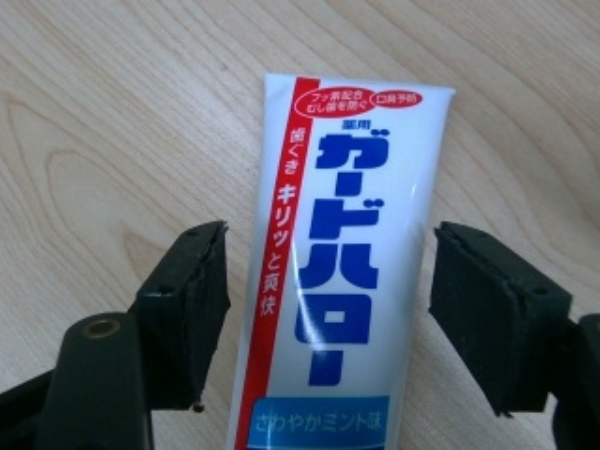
1. Which is at a greater distance from the camera, the surface at (282,345) or the surface at (244,212)?
the surface at (244,212)
2. Does the gap between the lens and the surface at (237,192) exceed 2 in?
yes
3. In this photo, does the surface at (525,120) lie less than 3 in from the point the shot was taken from?
no
4. As seen in the photo, which lies farther from the camera: the surface at (445,285) or the surface at (85,297)?
the surface at (85,297)
5. Is the surface at (555,227) less than 10 in away from where the picture was taken?
yes
